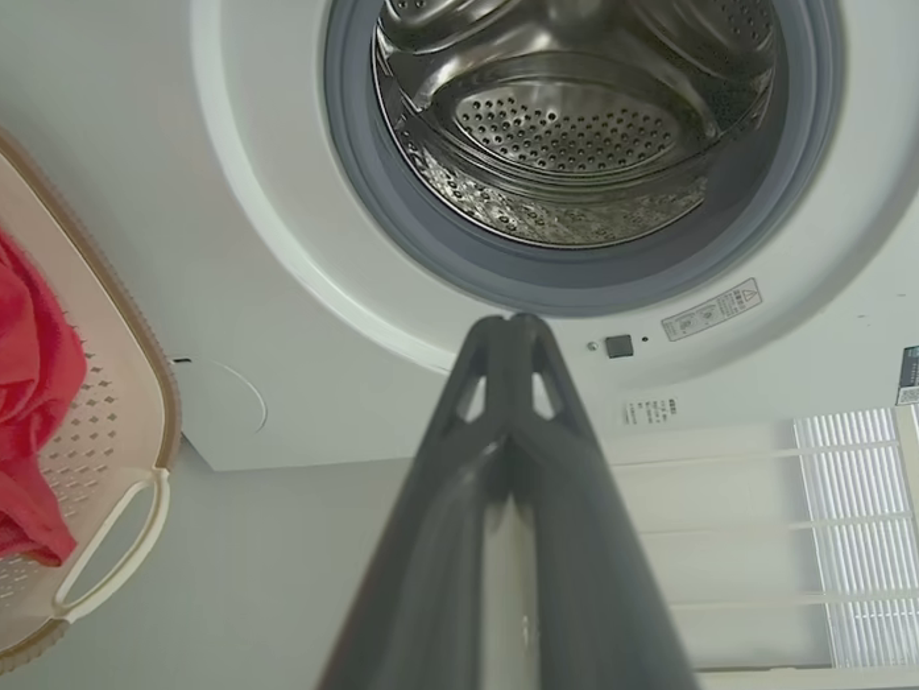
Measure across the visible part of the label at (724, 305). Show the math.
Actual span ≈ 8.3 cm
Opposite edges: (665, 334), (758, 290)
Span in pixels = √((758 − 665)² + (334 − 290)²) = 103 px
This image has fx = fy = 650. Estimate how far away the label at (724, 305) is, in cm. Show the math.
Depth = focal length × actual span ÷ span in pixels = 650 × 8.3 ÷ 103 = 52.4 cm
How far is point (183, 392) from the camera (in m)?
0.617
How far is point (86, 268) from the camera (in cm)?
44.7
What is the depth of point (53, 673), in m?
0.510
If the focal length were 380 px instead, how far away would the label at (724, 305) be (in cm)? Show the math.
Depth = focal length × actual span ÷ span in pixels = 380 × 8.3 ÷ 103 = 30.6 cm
